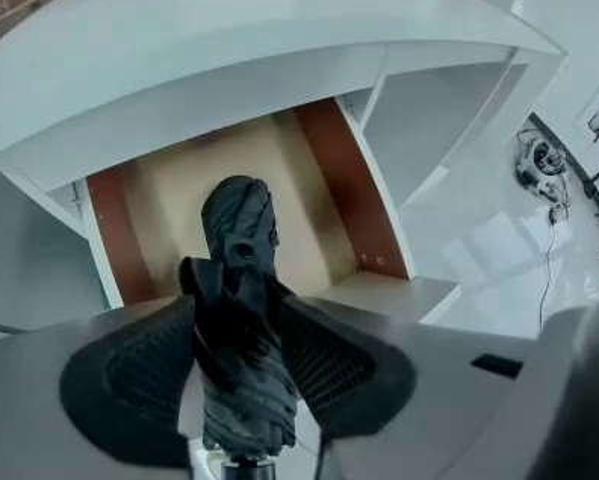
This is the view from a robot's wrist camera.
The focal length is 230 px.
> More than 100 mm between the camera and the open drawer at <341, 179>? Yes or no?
Yes.
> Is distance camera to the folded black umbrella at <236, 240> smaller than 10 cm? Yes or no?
No.
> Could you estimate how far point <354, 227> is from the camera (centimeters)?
Somewhere near 32.3 cm.
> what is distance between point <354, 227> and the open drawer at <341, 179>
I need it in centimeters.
They're about 6.9 cm apart.
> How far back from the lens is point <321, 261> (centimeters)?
Roughly 33.6 cm from the viewpoint.
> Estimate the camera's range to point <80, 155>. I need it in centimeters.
9.2 cm, roughly.
